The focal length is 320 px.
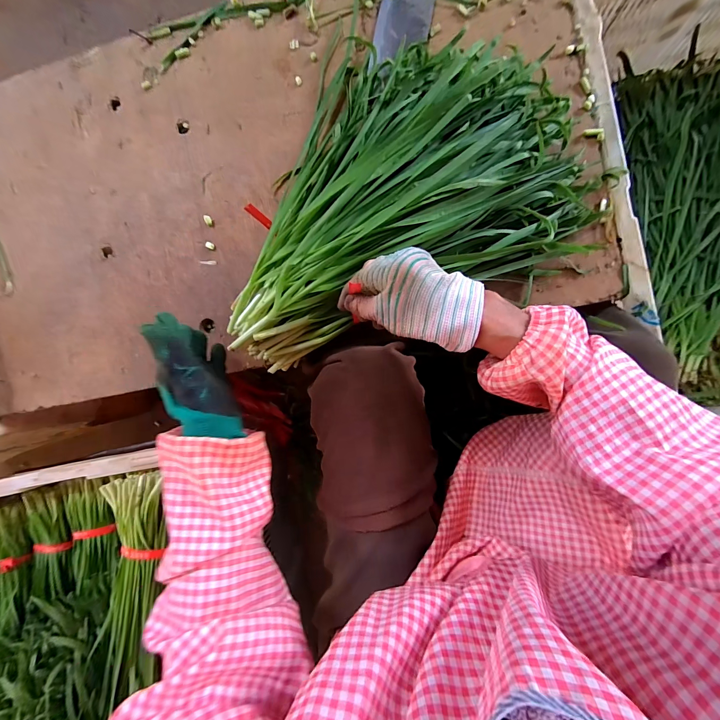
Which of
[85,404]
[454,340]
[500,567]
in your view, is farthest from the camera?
[85,404]

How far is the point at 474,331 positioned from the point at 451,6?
1.541 feet

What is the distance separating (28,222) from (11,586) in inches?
22.30

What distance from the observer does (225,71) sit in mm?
444

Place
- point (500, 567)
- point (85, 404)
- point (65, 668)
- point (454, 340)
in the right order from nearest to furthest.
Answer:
point (454, 340), point (500, 567), point (65, 668), point (85, 404)

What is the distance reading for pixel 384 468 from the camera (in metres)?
0.325

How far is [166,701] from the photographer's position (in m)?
0.229

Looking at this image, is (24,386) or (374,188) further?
(24,386)

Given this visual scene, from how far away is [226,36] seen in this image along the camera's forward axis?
447mm

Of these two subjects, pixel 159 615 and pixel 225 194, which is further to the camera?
pixel 225 194

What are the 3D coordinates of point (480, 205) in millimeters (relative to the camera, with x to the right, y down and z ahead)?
(130, -168, 341)

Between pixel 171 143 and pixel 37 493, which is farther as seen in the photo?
pixel 37 493

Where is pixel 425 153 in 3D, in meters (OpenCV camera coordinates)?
(0.070, -0.222, 0.340)

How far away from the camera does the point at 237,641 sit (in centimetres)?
24.4

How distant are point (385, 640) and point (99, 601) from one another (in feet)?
1.533

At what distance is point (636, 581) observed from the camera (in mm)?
208

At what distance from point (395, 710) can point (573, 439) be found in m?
0.234

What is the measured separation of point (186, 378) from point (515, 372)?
278 millimetres

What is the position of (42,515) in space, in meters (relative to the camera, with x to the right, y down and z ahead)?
(-0.501, 0.245, 0.498)

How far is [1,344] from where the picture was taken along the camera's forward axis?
0.474m

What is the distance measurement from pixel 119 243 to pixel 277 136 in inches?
10.77

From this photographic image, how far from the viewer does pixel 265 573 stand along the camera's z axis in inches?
12.31

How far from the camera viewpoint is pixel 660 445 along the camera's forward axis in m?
0.245
